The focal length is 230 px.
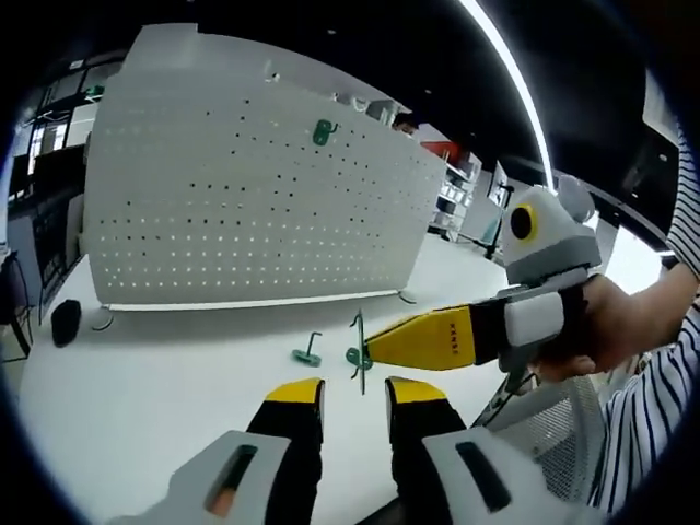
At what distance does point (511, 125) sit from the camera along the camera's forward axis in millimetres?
2485

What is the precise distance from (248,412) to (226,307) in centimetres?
20.9

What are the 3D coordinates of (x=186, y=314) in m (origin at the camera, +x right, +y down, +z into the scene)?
(-0.275, 0.074, 0.308)

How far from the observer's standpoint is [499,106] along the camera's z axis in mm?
2189

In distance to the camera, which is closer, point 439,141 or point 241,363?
point 241,363

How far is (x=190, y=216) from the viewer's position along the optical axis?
268 mm

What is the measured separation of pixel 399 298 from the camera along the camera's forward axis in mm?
598

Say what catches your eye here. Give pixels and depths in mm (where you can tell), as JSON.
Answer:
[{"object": "white table", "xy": [142, 383]}, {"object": "white pegboard", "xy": [252, 197], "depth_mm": 311}]

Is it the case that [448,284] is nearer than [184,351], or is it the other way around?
[184,351]

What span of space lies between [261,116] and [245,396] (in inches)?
14.57

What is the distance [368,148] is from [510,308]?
1.243 ft

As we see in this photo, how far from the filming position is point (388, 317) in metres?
0.494

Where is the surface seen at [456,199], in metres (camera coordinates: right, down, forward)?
(2.015, -1.355, 4.022)

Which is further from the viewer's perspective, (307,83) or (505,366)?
(307,83)

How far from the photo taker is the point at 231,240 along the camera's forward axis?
321 millimetres

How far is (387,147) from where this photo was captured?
39.8cm

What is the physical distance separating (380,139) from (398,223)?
0.644 feet

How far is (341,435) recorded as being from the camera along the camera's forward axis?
215 millimetres
